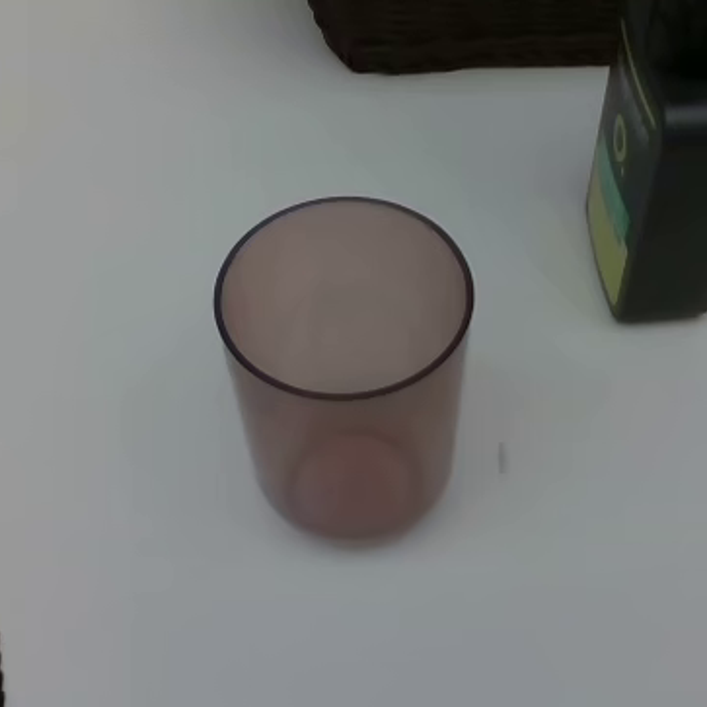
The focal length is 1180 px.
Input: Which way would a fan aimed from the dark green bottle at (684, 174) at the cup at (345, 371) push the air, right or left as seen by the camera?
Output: Left
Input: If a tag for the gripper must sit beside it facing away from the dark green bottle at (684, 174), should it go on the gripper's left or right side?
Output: Left
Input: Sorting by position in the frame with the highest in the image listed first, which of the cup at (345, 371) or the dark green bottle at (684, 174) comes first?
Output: The dark green bottle
